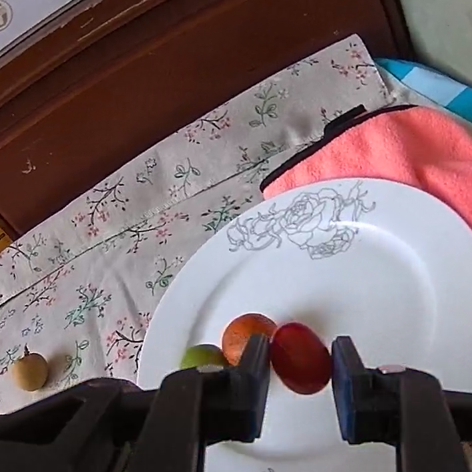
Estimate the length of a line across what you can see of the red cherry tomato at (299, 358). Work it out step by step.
Actual size ≈ 1.5 cm
Opposite edges: (279, 376), (320, 341)
Size in pixels = √((320 - 279)² + (376 - 341)²) = 54 px
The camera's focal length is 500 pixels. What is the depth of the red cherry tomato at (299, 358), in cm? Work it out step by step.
Distance from the camera = focal length · actual size / size in pixels = 500 · 1.5 / 54 = 13.9 cm
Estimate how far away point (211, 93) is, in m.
0.43
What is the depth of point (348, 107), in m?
0.42
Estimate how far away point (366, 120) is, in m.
0.33
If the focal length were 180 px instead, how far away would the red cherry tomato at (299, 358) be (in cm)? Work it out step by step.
Distance from the camera = focal length · actual size / size in pixels = 180 · 1.5 / 54 = 5.0 cm
